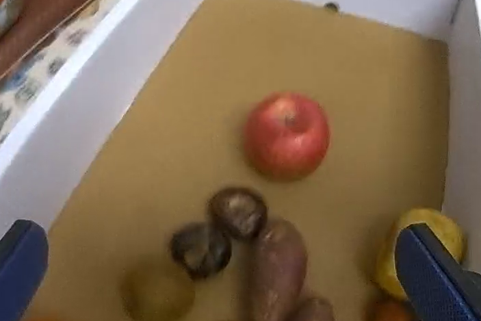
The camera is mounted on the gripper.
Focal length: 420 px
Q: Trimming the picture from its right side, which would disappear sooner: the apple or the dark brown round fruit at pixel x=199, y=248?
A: The apple
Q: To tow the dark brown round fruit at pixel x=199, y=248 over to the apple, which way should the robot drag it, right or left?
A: Right
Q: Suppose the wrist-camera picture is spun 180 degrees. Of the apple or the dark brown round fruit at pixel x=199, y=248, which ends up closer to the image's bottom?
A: The apple
